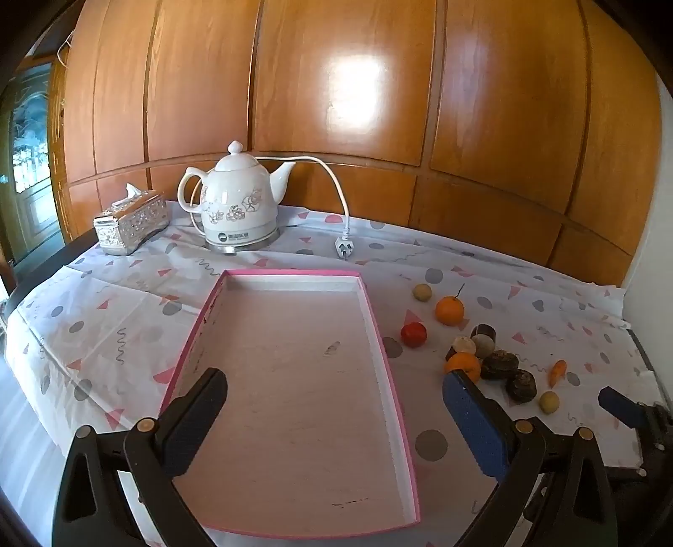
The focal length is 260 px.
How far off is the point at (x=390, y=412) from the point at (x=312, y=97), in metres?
approximately 0.550 m
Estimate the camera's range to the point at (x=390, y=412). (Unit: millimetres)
approximately 192 mm
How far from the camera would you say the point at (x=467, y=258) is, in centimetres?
approximately 48.1 cm
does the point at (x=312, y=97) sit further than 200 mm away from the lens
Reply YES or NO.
YES
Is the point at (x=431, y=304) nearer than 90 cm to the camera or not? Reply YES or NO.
YES
